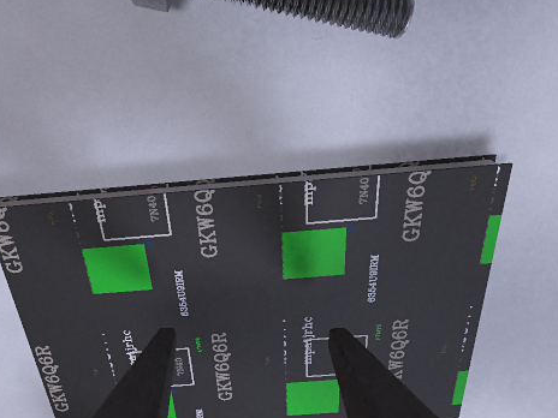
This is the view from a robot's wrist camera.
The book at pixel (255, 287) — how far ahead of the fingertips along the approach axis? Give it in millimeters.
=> 21 millimeters.
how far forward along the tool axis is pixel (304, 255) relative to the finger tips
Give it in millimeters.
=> 20 millimeters.
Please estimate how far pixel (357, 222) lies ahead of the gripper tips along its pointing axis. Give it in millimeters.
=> 20 millimeters.
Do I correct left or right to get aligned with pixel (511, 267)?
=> Right.
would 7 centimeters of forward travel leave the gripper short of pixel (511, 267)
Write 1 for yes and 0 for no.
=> 0
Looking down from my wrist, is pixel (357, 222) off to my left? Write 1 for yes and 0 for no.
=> 0
